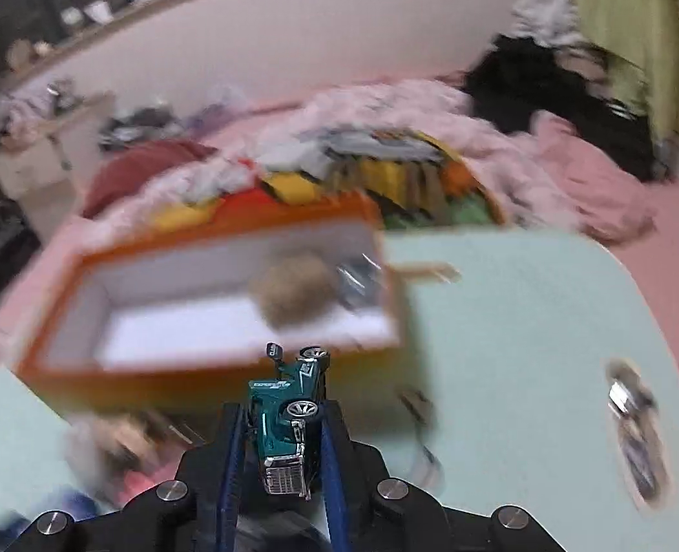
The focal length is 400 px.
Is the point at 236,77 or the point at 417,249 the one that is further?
the point at 236,77

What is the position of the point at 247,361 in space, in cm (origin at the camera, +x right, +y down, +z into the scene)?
(-4.2, 4.0, 17.7)

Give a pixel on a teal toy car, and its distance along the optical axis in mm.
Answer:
[289,414], 111 mm

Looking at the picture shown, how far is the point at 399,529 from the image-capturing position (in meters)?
0.07

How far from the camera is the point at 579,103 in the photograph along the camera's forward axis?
0.80m

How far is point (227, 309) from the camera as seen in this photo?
296 millimetres

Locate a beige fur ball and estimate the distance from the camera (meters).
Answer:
(298, 288), 0.269 meters

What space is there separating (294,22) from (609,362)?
58.37 inches

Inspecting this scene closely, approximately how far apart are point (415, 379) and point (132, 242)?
0.790ft

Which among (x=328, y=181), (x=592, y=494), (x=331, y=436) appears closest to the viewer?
(x=331, y=436)

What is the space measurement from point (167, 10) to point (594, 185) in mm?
1616

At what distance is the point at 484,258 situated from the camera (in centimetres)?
32.3

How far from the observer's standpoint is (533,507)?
16.5 cm

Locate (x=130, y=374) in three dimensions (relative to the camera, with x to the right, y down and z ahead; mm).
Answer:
(-109, 51, 183)

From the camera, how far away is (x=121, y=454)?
18.5 cm

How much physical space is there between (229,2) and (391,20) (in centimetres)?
61.6

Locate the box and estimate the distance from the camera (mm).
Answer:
[214,317], 293 mm

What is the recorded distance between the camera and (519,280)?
0.968 ft

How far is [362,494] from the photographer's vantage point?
2.91 inches

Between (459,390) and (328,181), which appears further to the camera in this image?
(328,181)
